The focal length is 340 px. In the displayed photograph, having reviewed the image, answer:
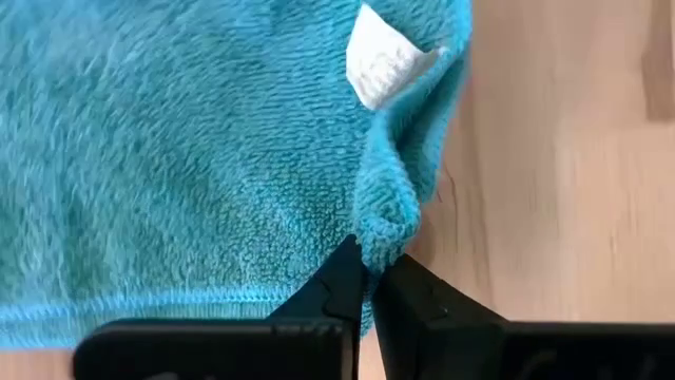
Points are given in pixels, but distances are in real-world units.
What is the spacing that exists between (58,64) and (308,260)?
4.21 inches

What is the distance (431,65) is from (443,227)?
57 millimetres

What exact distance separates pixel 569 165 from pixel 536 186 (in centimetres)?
1.5

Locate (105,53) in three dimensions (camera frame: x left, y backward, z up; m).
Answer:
(0.079, -0.114, 0.047)

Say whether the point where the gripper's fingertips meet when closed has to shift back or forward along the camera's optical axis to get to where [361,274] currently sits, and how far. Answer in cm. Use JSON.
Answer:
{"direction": "back", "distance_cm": 3.1}

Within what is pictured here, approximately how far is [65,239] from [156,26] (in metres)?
0.08

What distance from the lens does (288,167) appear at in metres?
0.12

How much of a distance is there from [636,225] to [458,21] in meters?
0.10

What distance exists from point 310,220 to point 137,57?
8.1 cm

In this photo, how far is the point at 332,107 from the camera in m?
0.12

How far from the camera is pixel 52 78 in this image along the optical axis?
113mm

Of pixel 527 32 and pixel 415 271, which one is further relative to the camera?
pixel 527 32

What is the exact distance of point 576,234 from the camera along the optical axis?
130 mm

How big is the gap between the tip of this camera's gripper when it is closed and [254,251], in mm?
43

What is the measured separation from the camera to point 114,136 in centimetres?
11.7

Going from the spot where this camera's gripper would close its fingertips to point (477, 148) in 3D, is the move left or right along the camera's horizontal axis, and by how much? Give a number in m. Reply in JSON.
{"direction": "right", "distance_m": 0.039}

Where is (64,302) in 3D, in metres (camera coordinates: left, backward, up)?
(0.097, -0.119, -0.038)

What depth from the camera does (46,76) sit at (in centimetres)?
11.3

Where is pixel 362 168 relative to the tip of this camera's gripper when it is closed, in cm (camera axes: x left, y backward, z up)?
(0.2, -1.0, 2.8)

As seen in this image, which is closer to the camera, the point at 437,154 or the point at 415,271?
the point at 415,271

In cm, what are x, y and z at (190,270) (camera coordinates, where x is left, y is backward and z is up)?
(5.4, -12.2, -2.8)

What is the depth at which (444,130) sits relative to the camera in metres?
0.12

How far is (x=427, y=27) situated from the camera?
0.394 feet

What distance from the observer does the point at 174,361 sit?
0.04 m
